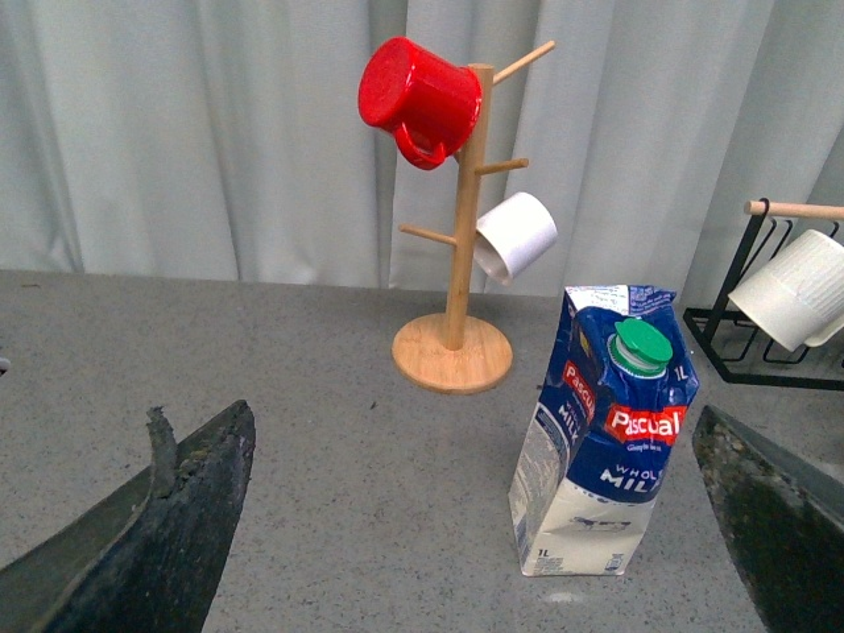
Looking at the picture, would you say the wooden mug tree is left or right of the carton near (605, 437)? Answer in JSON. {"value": "left"}
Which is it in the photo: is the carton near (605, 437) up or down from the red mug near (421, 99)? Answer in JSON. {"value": "down"}
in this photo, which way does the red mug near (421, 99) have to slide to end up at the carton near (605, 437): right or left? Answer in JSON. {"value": "right"}
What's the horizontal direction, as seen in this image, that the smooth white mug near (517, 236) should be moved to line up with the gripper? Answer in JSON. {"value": "left"}
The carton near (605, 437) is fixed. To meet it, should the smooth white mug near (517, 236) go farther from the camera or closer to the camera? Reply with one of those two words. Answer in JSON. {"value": "closer"}
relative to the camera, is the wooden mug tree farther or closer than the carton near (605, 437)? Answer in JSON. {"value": "farther"}
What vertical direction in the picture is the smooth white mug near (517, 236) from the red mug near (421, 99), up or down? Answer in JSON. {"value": "down"}
